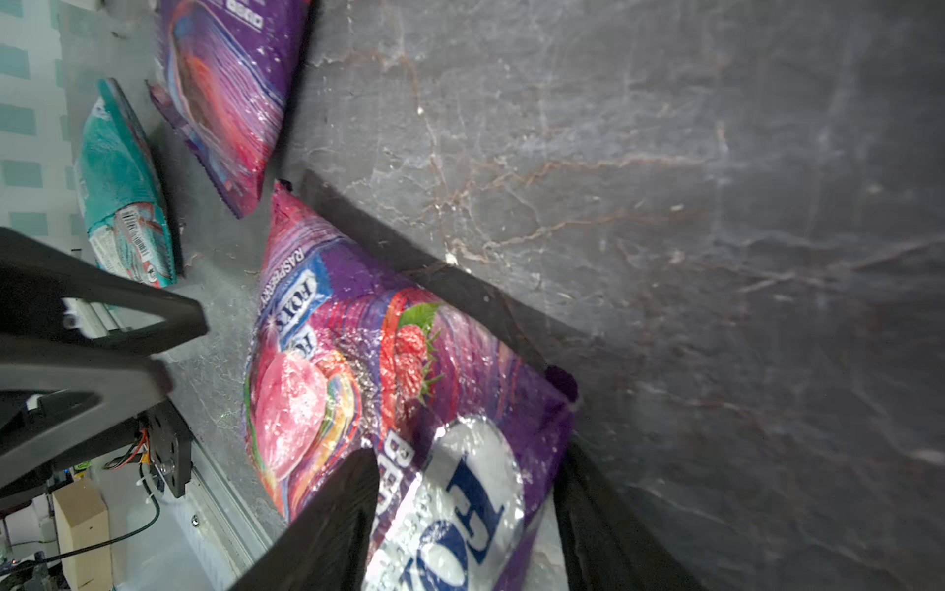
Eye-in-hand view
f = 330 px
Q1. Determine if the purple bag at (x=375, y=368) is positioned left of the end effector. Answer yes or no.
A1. yes

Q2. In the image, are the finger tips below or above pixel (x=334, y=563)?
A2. In the image, the finger tips are above pixel (x=334, y=563).

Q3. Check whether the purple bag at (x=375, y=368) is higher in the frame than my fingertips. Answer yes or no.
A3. Yes.

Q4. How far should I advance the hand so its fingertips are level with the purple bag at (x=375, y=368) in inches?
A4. Around 0.8 inches to go.

